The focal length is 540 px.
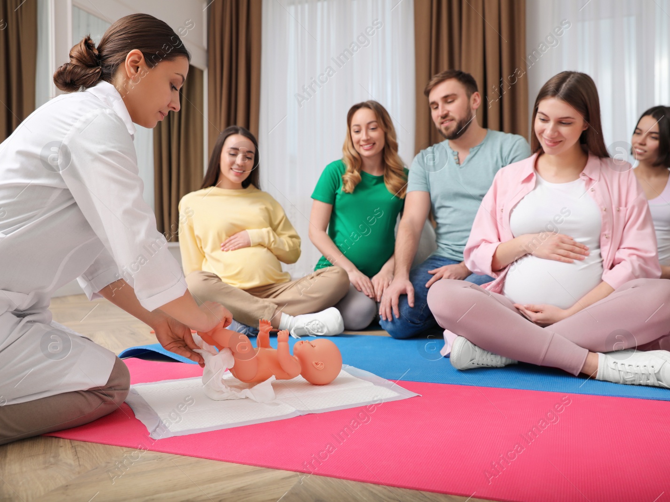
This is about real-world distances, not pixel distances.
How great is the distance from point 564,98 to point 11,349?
1.53 metres

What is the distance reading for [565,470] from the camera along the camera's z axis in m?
0.85

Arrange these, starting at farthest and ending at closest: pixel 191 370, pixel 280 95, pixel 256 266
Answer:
pixel 280 95 > pixel 256 266 > pixel 191 370

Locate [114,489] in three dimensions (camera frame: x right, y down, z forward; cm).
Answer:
(-33, 36, 81)

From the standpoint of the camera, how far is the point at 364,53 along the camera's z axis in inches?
164

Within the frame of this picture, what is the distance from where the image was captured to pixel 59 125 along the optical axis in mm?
979

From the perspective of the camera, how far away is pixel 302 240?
4400 millimetres

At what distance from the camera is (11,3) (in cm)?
286

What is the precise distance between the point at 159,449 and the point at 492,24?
3.65 m

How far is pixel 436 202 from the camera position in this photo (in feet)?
7.63

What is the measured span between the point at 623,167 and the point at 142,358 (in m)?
1.60

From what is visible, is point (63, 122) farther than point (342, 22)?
No

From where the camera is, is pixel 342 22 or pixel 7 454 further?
pixel 342 22

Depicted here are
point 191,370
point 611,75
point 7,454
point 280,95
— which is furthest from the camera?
point 280,95

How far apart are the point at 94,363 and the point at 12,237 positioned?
288mm

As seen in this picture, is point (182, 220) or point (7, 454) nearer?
point (7, 454)

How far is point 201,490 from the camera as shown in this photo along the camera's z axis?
31.6 inches

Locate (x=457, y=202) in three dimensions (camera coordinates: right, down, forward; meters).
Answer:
(0.52, -0.20, 2.28)

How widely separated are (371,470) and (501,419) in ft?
1.20

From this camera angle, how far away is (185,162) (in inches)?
170

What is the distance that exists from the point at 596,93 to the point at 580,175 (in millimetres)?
245

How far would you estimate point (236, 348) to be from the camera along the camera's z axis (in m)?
1.21

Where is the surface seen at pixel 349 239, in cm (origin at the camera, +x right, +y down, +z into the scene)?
(7, -6, 254)
